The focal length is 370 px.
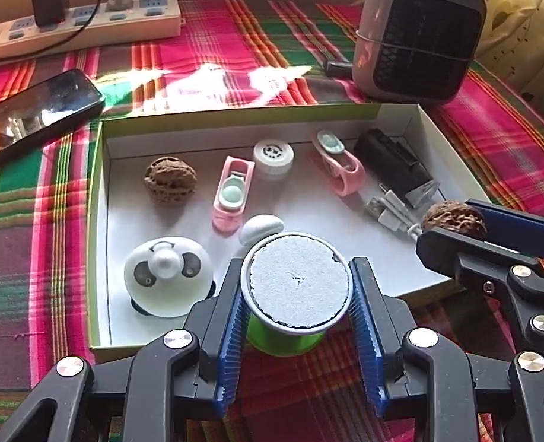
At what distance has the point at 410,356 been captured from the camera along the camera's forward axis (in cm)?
7.5

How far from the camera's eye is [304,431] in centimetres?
15.5

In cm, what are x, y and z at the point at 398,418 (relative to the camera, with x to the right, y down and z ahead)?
(2.7, 4.4, 6.9)

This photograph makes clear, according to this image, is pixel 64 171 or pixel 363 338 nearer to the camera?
pixel 363 338

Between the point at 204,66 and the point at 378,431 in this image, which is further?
the point at 204,66

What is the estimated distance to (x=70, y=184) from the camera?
0.22 meters

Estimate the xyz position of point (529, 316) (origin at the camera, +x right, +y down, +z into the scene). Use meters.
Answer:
(0.078, 0.032, 0.090)

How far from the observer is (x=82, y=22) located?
308 millimetres

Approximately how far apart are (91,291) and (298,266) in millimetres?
99

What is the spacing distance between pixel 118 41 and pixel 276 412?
0.37 meters

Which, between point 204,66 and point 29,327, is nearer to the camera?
point 29,327

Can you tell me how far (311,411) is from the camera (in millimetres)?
162

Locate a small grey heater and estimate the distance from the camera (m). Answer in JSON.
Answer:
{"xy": [420, 34], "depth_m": 0.264}

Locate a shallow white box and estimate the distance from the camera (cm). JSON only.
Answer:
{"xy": [102, 235], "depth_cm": 19.0}

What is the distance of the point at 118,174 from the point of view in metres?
0.23

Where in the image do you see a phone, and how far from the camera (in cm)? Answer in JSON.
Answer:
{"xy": [16, 132], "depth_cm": 22.6}

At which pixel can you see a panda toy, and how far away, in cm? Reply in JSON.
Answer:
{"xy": [168, 275], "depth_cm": 17.1}

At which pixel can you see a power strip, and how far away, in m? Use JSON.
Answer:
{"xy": [105, 32], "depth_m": 0.322}

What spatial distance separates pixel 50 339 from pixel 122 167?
0.12 metres

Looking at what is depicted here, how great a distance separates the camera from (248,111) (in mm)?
234

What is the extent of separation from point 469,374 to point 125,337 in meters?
0.16

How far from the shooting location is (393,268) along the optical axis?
0.21 m
